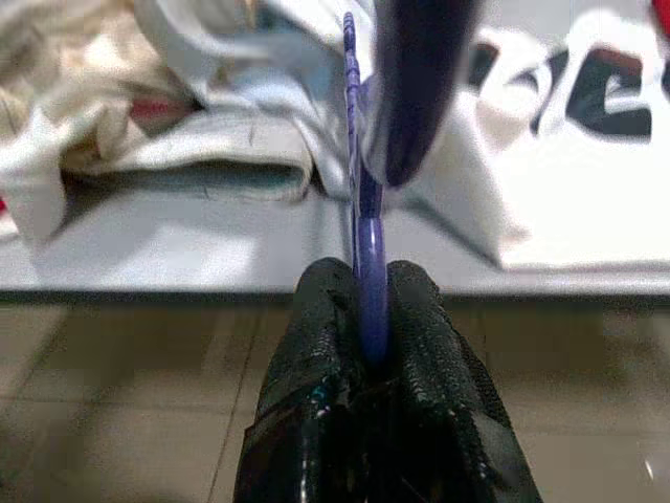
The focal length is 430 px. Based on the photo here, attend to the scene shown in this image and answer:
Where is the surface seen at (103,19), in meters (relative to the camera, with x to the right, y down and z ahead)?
(-0.154, -0.153, 0.277)

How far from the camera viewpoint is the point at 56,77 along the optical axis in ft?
0.86

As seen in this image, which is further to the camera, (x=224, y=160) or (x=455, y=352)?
(x=224, y=160)

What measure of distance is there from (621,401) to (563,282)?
83.7cm

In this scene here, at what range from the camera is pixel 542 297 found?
0.17 metres

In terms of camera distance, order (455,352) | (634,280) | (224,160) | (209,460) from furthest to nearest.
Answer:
(209,460), (224,160), (634,280), (455,352)

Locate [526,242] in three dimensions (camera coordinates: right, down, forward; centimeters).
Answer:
(8.1, -0.2, 17.6)

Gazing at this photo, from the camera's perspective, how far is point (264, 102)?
208mm

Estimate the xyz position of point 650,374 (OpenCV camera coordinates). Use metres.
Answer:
(0.629, 0.250, 0.828)

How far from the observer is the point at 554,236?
17.5 centimetres

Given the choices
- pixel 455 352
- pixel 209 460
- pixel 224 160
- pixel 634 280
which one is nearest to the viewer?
pixel 455 352

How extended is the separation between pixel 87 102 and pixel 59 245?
8.1 cm

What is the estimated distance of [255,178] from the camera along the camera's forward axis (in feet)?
0.73

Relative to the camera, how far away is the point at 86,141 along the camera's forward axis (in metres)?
0.22

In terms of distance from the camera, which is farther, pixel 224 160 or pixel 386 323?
pixel 224 160

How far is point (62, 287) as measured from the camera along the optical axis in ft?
0.66

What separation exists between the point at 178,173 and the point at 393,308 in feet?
0.64

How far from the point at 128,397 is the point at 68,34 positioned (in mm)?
833

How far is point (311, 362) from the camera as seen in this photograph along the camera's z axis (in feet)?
0.20

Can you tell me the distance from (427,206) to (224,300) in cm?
10.5

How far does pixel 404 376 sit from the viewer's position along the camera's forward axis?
0.200 feet

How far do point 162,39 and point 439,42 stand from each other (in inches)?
8.09
